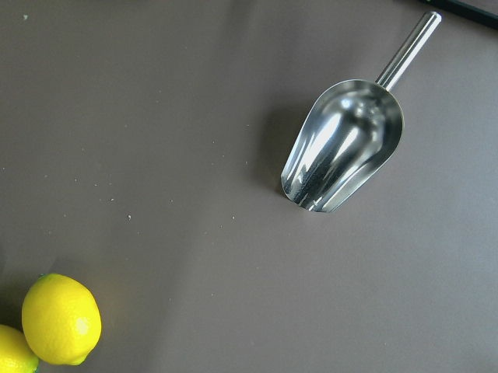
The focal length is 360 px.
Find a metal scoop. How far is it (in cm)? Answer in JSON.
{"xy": [352, 130], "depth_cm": 39.0}
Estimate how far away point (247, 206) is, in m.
0.40
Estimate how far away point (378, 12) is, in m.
0.42
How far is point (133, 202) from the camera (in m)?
0.40
